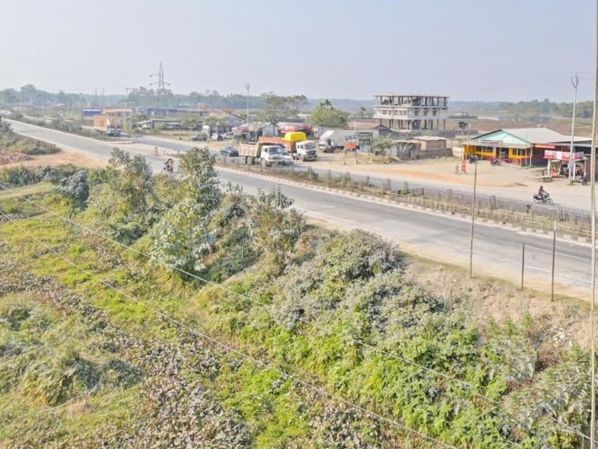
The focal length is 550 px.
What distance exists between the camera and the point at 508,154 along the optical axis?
5281cm

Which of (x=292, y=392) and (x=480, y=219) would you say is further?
(x=480, y=219)

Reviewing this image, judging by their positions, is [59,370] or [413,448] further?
[59,370]

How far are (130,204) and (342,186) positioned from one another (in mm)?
13982

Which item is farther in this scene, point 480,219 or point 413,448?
point 480,219

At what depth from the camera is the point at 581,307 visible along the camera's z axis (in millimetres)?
15241

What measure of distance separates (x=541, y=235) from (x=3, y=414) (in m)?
20.9

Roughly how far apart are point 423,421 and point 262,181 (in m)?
33.6

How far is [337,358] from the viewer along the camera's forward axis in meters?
16.5

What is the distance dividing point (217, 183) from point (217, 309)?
405 inches

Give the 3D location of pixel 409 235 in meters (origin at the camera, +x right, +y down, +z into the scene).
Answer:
(5.29, 0.51, 25.82)

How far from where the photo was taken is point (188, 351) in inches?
747

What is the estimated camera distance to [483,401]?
1288 cm

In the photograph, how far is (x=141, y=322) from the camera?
2177cm

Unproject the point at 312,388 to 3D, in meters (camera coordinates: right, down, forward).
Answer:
(0.47, 4.55, 15.81)

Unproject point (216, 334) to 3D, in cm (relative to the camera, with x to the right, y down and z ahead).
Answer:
(-269, 376, 2011)

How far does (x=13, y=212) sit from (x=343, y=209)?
74.8 feet

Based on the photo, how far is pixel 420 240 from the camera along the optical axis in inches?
970

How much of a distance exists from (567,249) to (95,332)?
1825cm

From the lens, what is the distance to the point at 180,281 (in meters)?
24.5

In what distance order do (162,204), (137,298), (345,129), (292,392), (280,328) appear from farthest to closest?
1. (345,129)
2. (162,204)
3. (137,298)
4. (280,328)
5. (292,392)

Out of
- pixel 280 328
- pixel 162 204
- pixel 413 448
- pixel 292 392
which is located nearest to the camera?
pixel 413 448

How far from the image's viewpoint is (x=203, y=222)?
27.0 meters
